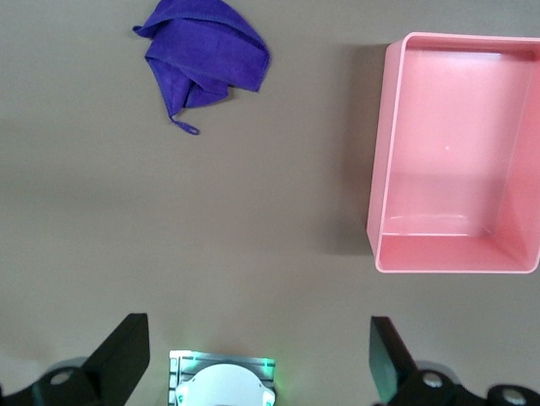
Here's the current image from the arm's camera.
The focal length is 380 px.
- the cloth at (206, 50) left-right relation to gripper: left
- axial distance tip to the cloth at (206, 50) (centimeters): 36.0
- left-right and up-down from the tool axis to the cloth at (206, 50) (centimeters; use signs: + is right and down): -9.4, -19.9
